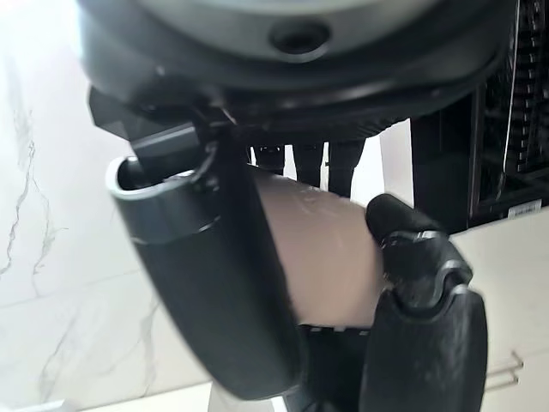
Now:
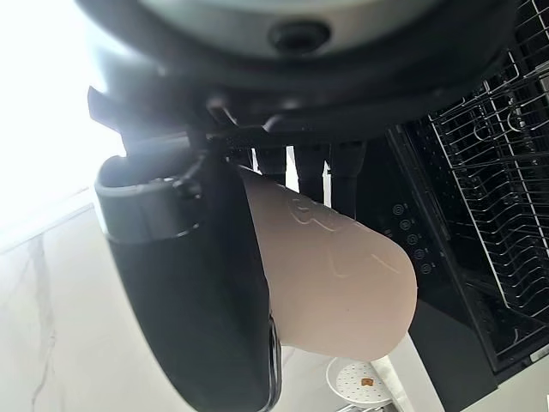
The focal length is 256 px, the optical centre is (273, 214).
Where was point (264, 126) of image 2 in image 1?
on the gripper
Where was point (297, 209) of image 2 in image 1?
moved
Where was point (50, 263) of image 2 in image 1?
[23, 48]
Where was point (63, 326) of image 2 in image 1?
[43, 125]
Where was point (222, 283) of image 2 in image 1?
on the gripper
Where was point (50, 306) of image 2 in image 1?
[27, 100]
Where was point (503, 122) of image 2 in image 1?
out of view
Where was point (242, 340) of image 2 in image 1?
on the gripper
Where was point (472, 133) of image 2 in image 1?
out of view
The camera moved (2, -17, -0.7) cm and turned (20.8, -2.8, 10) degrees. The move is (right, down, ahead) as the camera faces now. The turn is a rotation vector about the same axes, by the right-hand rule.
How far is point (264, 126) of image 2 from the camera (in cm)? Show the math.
In image 1: it moves with the camera, so can't triangulate
Estimated depth ≈ 5.4 cm
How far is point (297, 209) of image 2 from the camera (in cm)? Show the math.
In image 1: it moved, so can't triangulate
Estimated depth ≈ 10.3 cm
